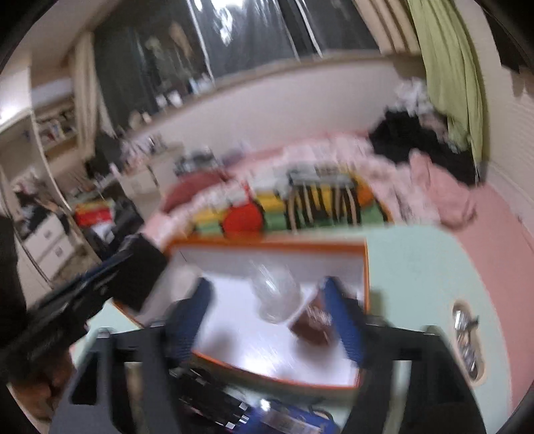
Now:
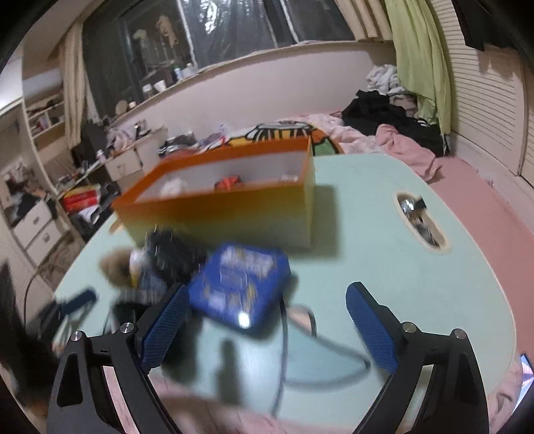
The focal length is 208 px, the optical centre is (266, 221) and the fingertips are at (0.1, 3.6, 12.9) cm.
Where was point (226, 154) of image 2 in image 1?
[256, 242]
